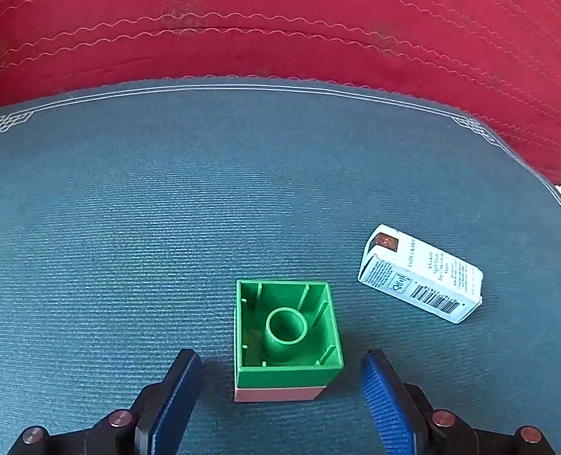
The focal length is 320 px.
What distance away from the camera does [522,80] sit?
542 mm

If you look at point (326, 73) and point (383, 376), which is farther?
point (326, 73)

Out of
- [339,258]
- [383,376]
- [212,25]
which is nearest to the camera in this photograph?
[383,376]

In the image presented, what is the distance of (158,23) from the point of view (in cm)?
36.3

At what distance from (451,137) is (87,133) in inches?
15.89

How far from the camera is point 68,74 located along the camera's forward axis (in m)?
0.357

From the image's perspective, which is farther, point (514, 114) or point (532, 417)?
point (514, 114)

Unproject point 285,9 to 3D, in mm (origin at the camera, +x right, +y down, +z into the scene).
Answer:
(8, -326, 395)

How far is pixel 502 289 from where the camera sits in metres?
0.176

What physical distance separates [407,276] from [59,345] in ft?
0.543

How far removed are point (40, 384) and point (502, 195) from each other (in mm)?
391

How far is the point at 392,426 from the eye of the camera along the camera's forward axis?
0.243 ft

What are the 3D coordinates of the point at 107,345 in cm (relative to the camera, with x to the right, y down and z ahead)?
(-7.5, 4.8, 11.6)

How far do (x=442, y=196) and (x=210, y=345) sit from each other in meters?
0.216

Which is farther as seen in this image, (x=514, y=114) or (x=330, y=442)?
(x=514, y=114)

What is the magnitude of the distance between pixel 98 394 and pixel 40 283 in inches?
2.86

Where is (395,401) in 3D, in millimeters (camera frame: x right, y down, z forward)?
(33, 49, 77)

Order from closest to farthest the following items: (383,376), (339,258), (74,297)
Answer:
(383,376) < (74,297) < (339,258)

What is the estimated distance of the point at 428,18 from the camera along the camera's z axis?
43.7 centimetres

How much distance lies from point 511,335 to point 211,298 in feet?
0.572

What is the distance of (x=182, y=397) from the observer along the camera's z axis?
8.6 centimetres

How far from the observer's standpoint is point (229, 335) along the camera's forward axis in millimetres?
130

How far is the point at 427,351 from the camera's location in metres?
0.136
